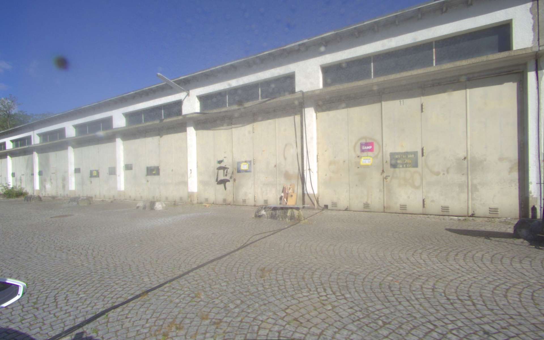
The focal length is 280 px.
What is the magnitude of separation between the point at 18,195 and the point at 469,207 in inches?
1106

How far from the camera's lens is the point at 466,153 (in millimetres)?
7479

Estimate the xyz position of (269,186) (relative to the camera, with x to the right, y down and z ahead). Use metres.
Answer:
(-0.11, 0.43, 10.81)

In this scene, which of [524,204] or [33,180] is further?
[33,180]

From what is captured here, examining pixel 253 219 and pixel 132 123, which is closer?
pixel 253 219

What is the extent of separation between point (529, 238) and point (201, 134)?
37.5ft

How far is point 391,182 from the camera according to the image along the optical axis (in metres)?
8.48

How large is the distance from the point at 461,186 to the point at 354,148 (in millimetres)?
3093

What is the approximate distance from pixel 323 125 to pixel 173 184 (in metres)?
8.14

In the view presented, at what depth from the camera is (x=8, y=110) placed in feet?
167

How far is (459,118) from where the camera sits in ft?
24.7

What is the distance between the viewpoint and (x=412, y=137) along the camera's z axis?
8152mm

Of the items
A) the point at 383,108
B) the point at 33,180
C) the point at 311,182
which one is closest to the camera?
the point at 383,108

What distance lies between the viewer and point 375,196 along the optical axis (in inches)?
343

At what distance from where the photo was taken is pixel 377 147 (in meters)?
8.67

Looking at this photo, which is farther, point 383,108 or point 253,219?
point 383,108

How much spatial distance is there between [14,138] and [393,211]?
3196cm

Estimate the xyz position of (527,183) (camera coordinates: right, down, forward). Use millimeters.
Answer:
(6275, 197, 6838)

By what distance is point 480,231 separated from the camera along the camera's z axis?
5941mm

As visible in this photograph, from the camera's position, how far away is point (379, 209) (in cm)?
865

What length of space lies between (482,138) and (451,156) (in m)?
0.81

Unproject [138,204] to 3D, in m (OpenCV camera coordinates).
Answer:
(-6.48, 1.35, 13.45)

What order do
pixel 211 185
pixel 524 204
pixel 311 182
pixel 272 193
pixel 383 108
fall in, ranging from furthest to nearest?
pixel 211 185 → pixel 272 193 → pixel 311 182 → pixel 383 108 → pixel 524 204
